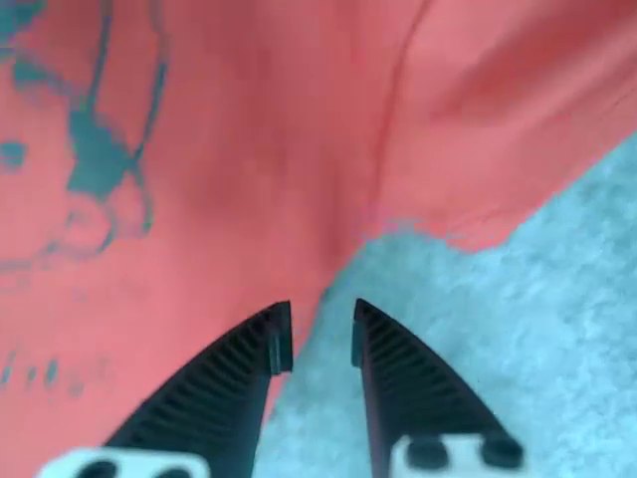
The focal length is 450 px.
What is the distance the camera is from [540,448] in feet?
0.675

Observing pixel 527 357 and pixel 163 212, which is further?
pixel 527 357

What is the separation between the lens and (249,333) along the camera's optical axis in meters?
0.117

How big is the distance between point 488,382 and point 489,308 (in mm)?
37

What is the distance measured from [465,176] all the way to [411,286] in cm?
4.6

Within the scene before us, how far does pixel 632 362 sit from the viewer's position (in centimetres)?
18.8

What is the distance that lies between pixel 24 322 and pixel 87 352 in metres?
0.026

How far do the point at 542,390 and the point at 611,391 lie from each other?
0.098ft

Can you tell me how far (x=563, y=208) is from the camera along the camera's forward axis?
6.35 inches

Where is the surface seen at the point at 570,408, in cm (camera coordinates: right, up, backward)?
(11.1, -7.4, -19.7)

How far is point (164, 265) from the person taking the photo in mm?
167

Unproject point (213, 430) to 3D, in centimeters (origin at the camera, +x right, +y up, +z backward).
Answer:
(-2.0, -3.6, -8.5)

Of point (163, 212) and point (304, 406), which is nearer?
point (163, 212)

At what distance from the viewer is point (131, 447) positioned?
7.9 centimetres

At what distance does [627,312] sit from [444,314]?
72 mm

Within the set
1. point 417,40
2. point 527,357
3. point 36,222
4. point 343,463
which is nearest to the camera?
point 417,40

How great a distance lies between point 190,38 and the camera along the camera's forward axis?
13.6 centimetres

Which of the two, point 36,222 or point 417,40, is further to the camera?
point 36,222

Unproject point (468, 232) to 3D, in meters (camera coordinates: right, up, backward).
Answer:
(0.055, 0.003, -0.165)

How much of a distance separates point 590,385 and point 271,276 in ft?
0.473

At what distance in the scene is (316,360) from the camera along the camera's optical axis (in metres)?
0.187

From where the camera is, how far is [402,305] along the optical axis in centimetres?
17.7

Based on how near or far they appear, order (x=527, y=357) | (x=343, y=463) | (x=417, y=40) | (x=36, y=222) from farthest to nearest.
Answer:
(x=343, y=463) → (x=527, y=357) → (x=36, y=222) → (x=417, y=40)
